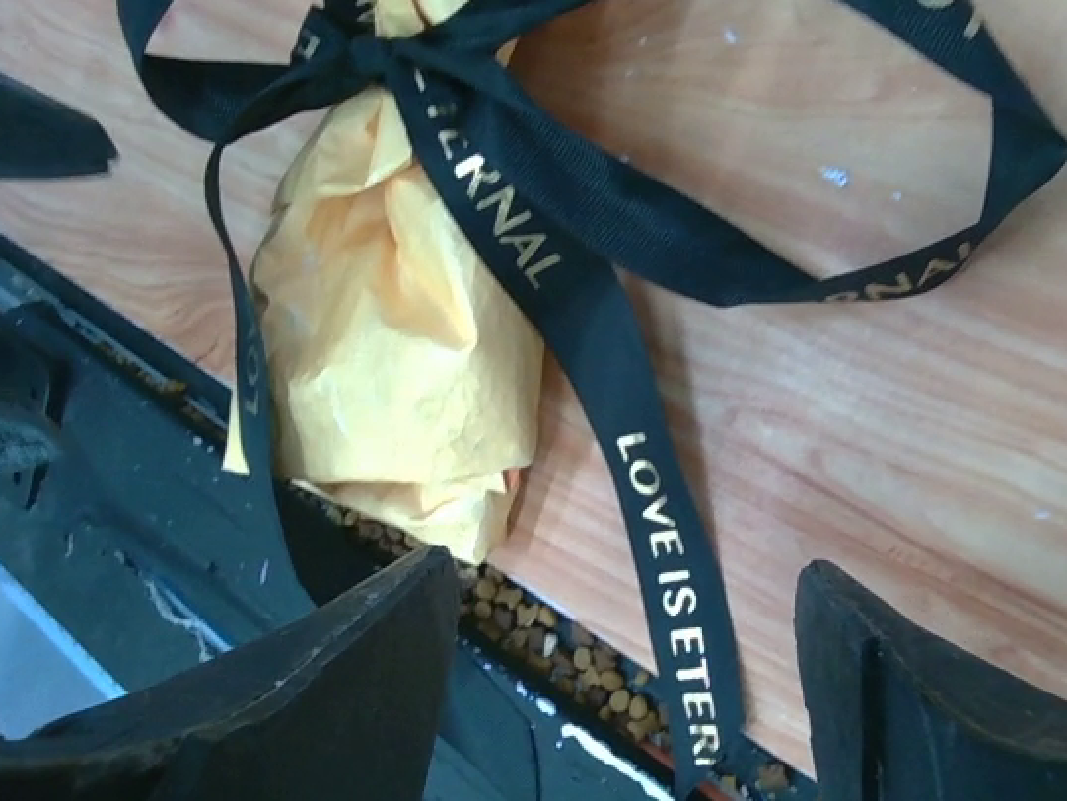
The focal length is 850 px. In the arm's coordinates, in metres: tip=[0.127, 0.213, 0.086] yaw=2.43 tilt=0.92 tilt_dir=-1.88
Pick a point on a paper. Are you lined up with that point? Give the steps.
Paper: at (401, 340)
Going straight down, the gripper lands at: (770, 522)
Offset right in the picture ≈ -0.077 m
Offset up in the picture ≈ 0.046 m
Picture right, in the arm's axes = (cos(yaw), sin(yaw)) = (cos(2.43), sin(2.43)) = (-0.757, 0.653)
Picture up, in the arm's axes = (-sin(yaw), cos(yaw)) = (-0.653, -0.757)
Move = offset right × picture right + offset up × picture up = -0.077 × (-0.757, 0.653) + 0.046 × (-0.653, -0.757) = (0.028, -0.085) m
Goal = tip + move = (0.127, 0.213) + (0.028, -0.085) = (0.155, 0.128) m
Length of the move = √(0.028² + (-0.085)²) = 0.089 m
Lined up (within 0.02 m)? 0.089 ≥ 0.02, so no
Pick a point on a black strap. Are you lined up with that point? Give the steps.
Black strap: at (563, 214)
Going straight down, the gripper lands at: (770, 522)
Offset right in the picture ≈ -0.032 m
Offset up in the picture ≈ 0.071 m
Picture right, in the arm's axes = (cos(yaw), sin(yaw)) = (cos(2.43), sin(2.43)) = (-0.757, 0.653)
Picture up, in the arm's axes = (-sin(yaw), cos(yaw)) = (-0.653, -0.757)
Move = offset right × picture right + offset up × picture up = -0.032 × (-0.757, 0.653) + 0.071 × (-0.653, -0.757) = (-0.022, -0.075) m
Goal = tip + move = (0.127, 0.213) + (-0.022, -0.075) = (0.105, 0.138) m
Length of the move = √((-0.022)² + (-0.075)²) = 0.078 m
Lined up (within 0.02 m)? 0.078 ≥ 0.02, so no
